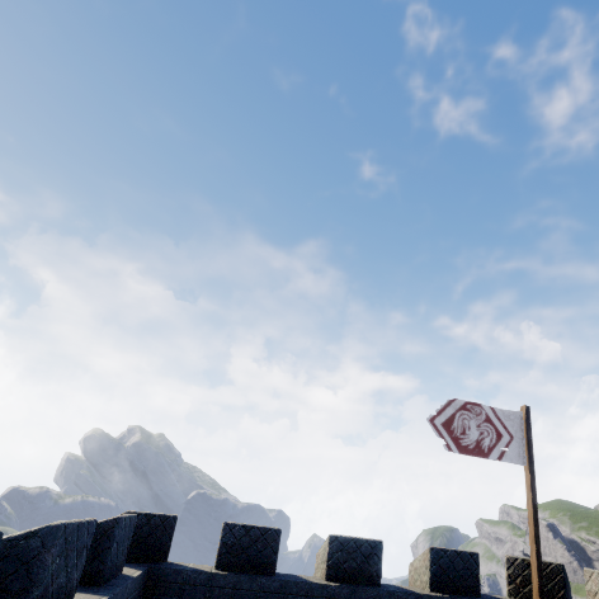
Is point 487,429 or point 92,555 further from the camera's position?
point 487,429

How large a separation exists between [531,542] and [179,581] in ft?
26.9

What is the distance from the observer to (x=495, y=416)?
402 inches

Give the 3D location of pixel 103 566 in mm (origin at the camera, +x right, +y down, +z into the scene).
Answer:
(-2955, 4153, 5917)

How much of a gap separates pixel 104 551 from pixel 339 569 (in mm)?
5325

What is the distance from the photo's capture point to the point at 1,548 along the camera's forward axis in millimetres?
3878

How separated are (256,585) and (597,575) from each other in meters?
7.26

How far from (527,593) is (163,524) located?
905 centimetres

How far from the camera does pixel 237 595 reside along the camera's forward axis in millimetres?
7980

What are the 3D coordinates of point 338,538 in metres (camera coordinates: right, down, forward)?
(0.94, 5.83, 8.99)

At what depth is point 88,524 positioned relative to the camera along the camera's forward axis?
4.85 m

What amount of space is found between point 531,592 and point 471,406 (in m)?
4.74

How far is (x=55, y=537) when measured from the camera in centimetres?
400

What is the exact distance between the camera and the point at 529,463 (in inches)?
382

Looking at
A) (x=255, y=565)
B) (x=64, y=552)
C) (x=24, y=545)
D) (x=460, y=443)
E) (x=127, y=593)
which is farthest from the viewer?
(x=460, y=443)

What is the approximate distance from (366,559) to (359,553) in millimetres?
190

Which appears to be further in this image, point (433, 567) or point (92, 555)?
point (433, 567)

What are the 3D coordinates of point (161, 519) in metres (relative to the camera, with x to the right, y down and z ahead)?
(-3.06, 5.09, 8.80)

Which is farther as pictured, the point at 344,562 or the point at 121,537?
the point at 344,562

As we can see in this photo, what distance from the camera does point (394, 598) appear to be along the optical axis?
27.3 ft

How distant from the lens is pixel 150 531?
28.0 feet

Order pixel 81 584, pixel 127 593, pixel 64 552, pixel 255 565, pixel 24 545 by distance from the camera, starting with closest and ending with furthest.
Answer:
pixel 24 545
pixel 64 552
pixel 81 584
pixel 127 593
pixel 255 565

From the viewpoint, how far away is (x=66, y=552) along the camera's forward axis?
4315 millimetres
